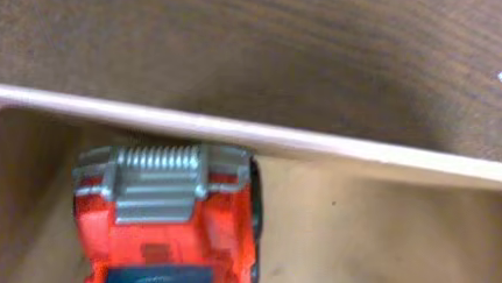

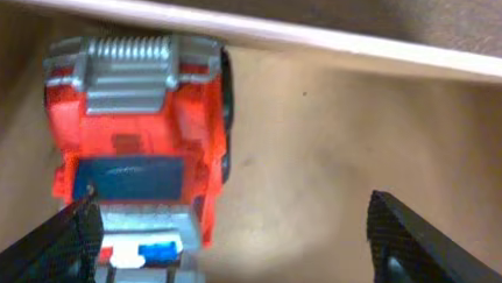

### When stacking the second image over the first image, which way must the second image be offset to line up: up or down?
Down

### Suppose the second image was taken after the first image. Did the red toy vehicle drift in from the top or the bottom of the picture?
The bottom

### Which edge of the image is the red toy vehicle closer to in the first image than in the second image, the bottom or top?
Bottom

